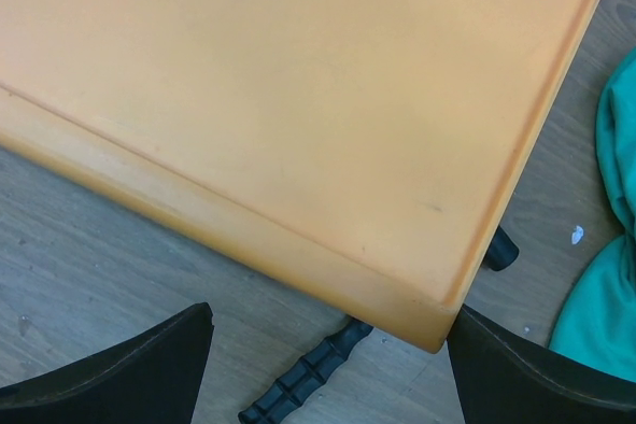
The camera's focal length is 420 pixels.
the green cloth at (x=622, y=320) side-to-side offset from the jaws:
192 mm to the right
camera-to-green cloth at (x=622, y=320) distance:
279 mm
